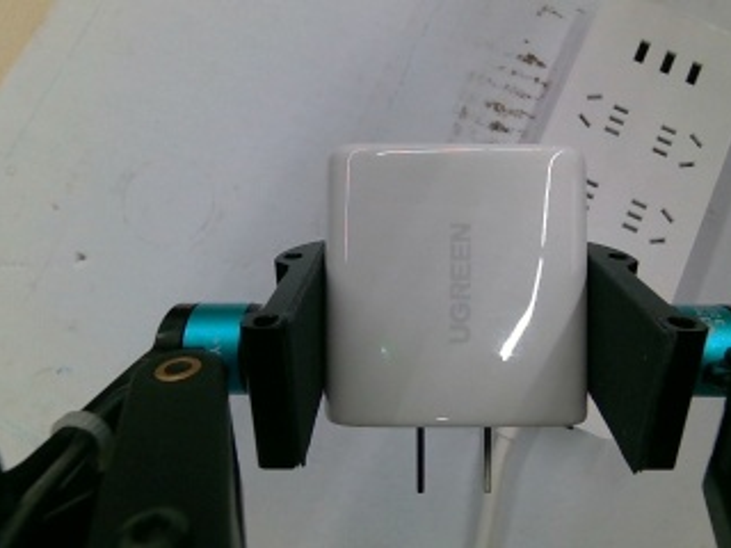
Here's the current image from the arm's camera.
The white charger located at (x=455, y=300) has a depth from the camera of 7.7 centimetres.
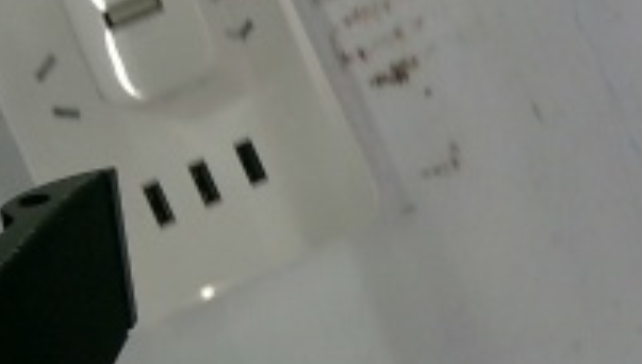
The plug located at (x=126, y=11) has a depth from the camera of 19.5 centimetres.
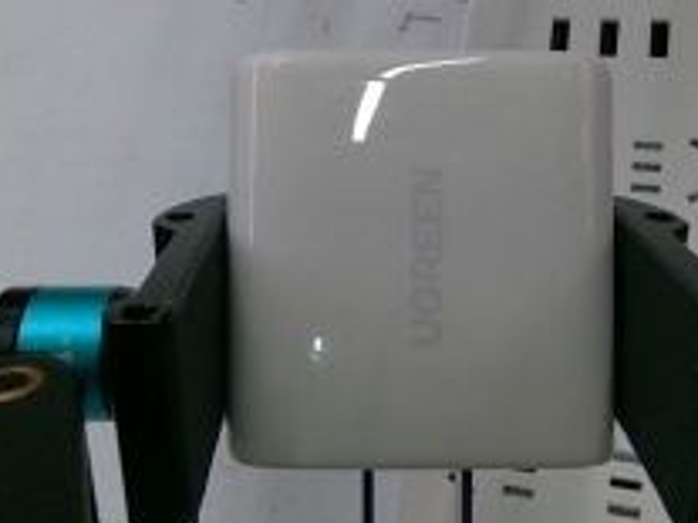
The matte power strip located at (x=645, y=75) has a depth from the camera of 20.8 centimetres.
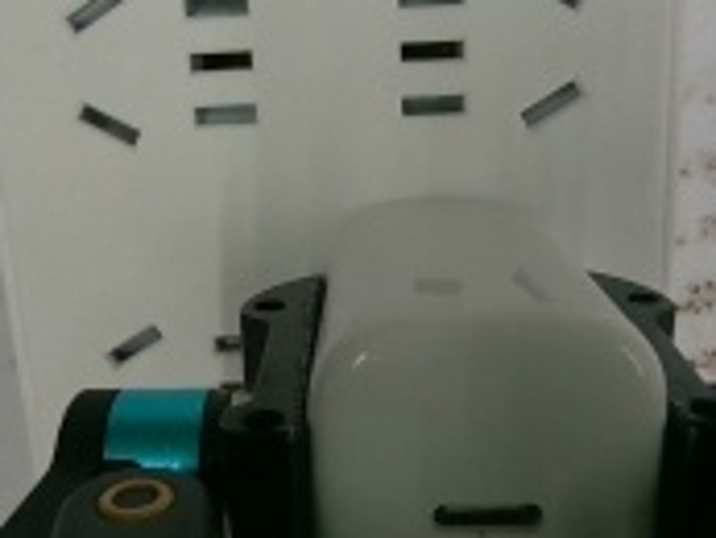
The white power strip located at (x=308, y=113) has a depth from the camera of 11.0 centimetres.
